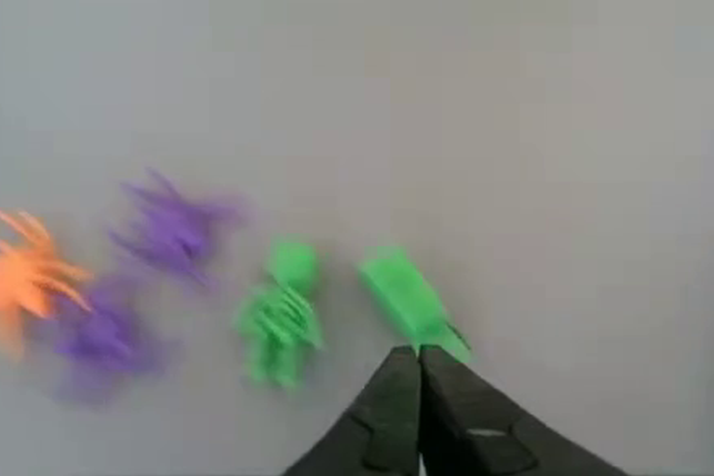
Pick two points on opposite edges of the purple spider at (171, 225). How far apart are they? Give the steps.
True size ≈ 1.9 cm
Edges: (155, 266), (182, 198)
Size in pixels = √((182 − 155)² + (266 − 198)²) = 73 px
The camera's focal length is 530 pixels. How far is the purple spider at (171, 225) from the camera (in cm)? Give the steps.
Distance = focal length × true size / size in pixels = 530 × 1.9 / 73 = 13.8 cm
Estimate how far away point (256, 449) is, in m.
0.129
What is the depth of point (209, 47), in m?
0.146
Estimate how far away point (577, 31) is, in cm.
16.0
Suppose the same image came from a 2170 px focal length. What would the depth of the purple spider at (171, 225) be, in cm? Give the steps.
Distance = focal length × true size / size in pixels = 2170 × 1.9 / 73 = 56.5 cm
